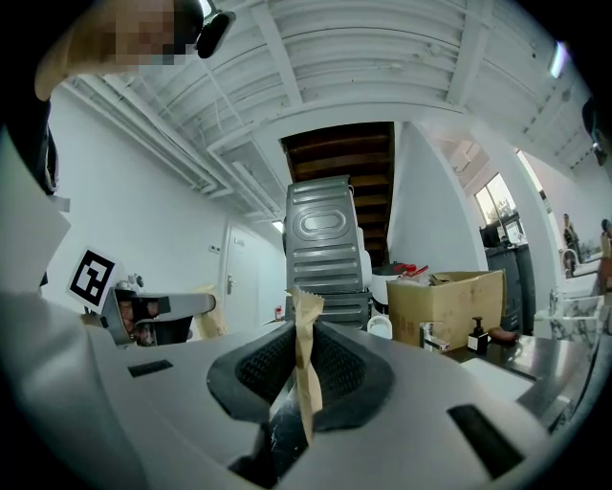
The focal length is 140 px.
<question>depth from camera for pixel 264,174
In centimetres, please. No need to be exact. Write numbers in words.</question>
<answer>One hundred ninety-eight centimetres.</answer>
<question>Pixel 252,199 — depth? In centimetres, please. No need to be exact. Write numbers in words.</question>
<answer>Two hundred twenty-five centimetres.</answer>
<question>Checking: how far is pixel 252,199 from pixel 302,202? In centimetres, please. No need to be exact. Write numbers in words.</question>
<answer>One hundred fifty-nine centimetres.</answer>
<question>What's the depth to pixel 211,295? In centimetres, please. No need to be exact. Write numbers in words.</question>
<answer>Eighteen centimetres.</answer>
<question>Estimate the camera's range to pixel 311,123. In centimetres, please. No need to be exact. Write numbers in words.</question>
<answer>One hundred thirteen centimetres.</answer>
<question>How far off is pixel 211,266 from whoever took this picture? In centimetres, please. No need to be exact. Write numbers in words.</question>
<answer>One hundred eighty-nine centimetres.</answer>
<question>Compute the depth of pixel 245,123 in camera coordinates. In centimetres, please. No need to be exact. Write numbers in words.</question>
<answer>One hundred eight centimetres.</answer>
